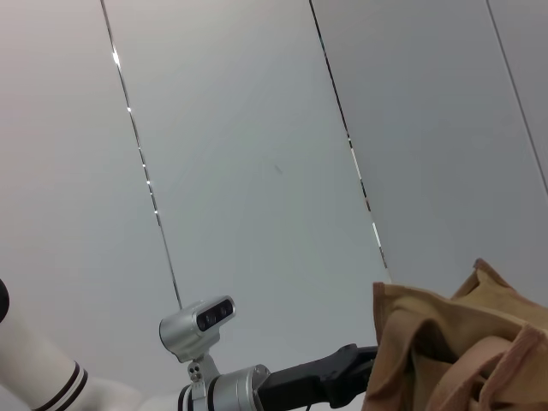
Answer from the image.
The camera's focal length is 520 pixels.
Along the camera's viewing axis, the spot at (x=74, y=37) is 35.3 inches out.
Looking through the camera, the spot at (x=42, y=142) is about 33.5 inches away.
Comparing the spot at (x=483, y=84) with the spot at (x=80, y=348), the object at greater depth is the spot at (x=80, y=348).
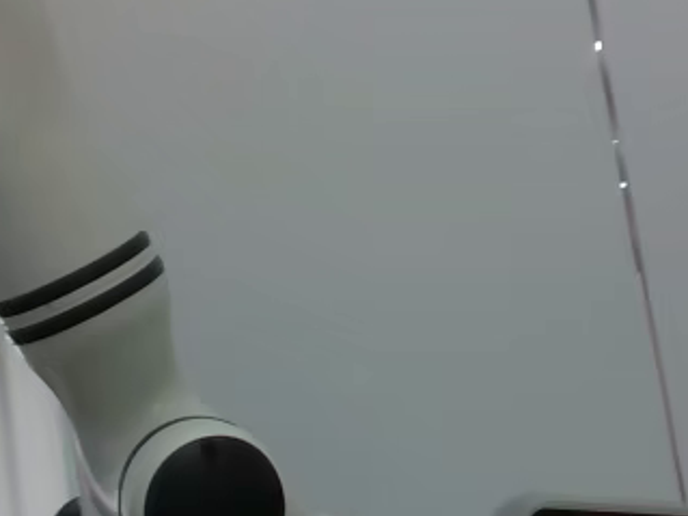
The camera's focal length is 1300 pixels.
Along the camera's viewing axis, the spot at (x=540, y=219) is 34.6 inches out.
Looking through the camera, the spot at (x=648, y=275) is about 34.0 inches away.
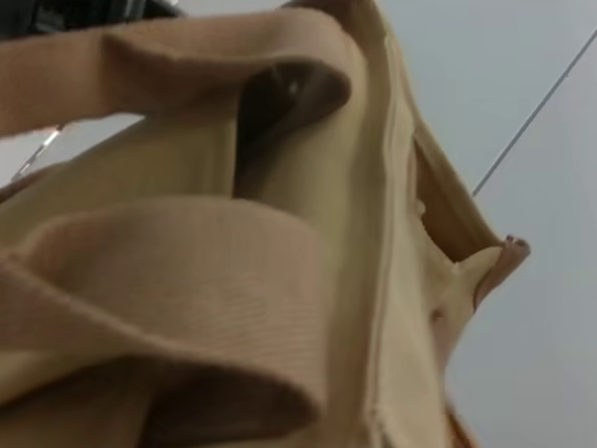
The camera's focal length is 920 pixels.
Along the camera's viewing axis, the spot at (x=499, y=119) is 28.3 inches out.
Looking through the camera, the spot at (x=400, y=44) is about 31.2 inches away.
